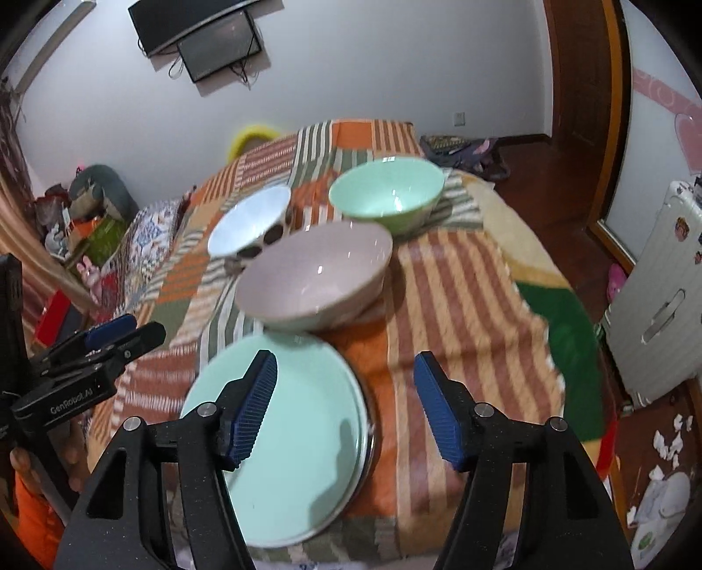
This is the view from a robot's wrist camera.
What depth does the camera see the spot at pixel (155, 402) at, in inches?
10.9
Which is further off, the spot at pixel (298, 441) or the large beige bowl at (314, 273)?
large beige bowl at (314, 273)
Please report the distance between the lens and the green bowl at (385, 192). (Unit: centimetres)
36.1
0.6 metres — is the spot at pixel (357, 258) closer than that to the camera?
Yes
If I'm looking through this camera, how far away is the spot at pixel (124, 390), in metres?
0.301
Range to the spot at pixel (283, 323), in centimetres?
20.8
